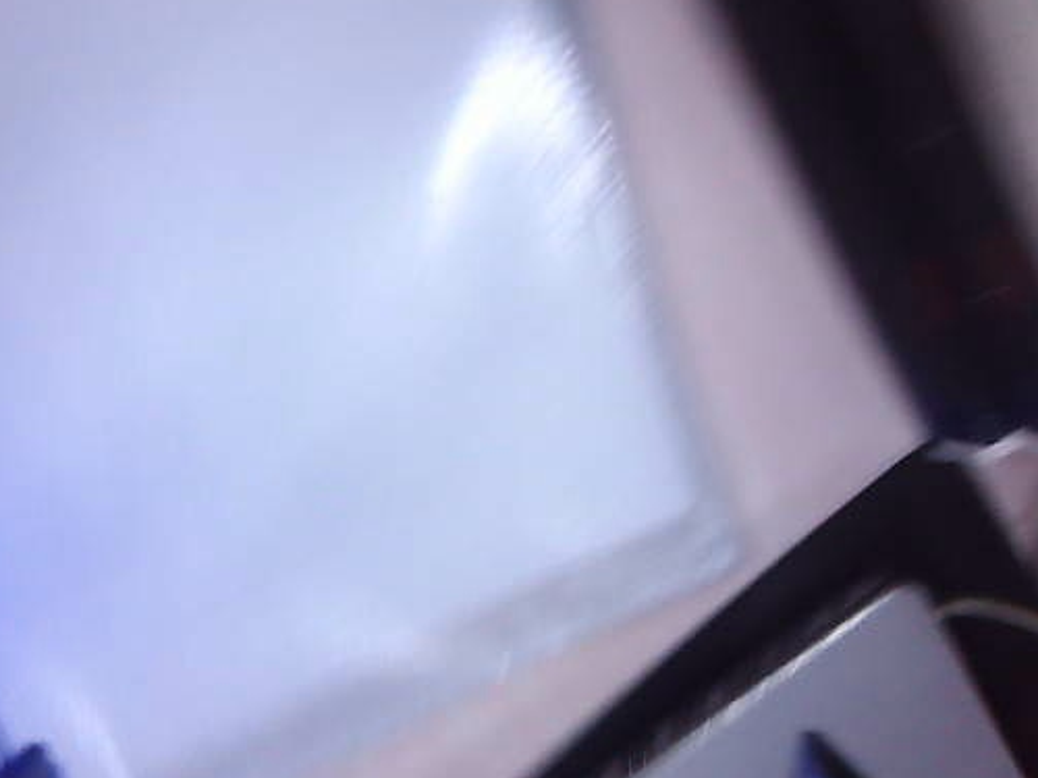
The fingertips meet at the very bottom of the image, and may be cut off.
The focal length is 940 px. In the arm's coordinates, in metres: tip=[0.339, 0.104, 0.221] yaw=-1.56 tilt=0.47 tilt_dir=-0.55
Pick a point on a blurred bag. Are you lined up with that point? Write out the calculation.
Blurred bag: pixel (266, 364)
Where the gripper would land: (334, 408)
Offset right in the image ≈ -0.019 m
Offset up in the image ≈ 0.013 m
Image right, in the arm's axes = (cos(yaw), sin(yaw)) = (cos(-1.56), sin(-1.56)) = (0.011, -1.000)
Image up, in the arm's axes = (-sin(yaw), cos(yaw)) = (1.000, 0.011)
Move = offset right · image right + offset up · image up = -0.019 · (0.011, -1.000) + 0.013 · (1.000, 0.011) = (0.013, 0.019) m
Goal = tip + move = (0.339, 0.104) + (0.013, 0.019) = (0.352, 0.123) m
Distance to move = √(0.013² + 0.019²) = 0.023 m
Lined up (within 0.02 m)? 0.023 ≥ 0.02, so no
